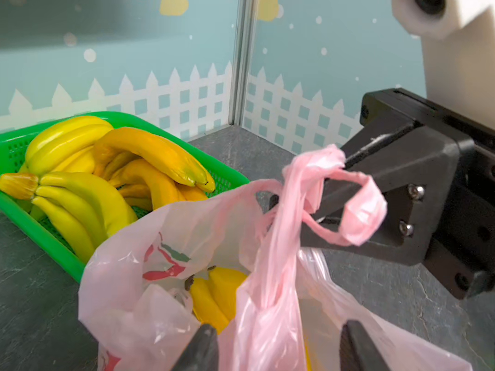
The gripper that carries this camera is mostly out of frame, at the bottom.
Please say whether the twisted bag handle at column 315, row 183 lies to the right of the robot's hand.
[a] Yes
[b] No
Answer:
a
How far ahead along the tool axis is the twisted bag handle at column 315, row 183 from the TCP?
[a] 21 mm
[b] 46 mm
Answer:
b
